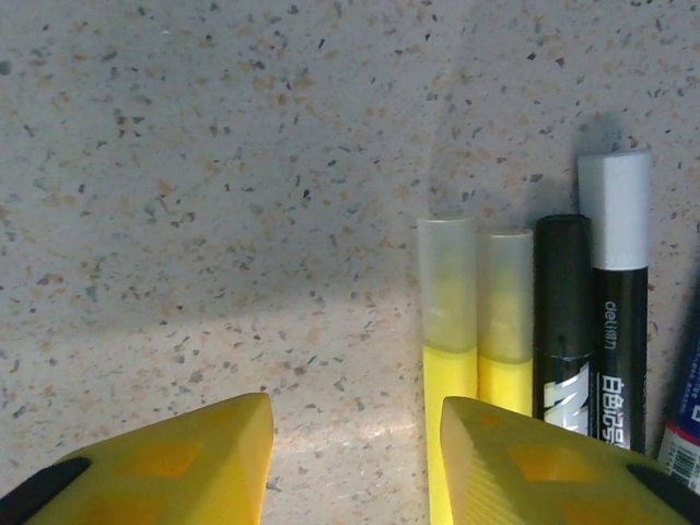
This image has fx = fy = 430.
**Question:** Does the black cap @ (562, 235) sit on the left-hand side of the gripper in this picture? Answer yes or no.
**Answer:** no

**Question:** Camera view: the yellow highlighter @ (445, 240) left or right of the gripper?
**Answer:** right

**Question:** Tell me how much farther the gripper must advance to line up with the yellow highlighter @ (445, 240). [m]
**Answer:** 0.033 metres

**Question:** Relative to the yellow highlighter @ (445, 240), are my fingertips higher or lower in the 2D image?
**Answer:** lower

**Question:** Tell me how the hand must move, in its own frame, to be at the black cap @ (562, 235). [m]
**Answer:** 0.055 metres to the right / 0.028 metres up / 0.037 metres forward

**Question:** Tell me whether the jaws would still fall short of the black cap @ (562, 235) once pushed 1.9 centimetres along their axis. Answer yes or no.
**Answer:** yes

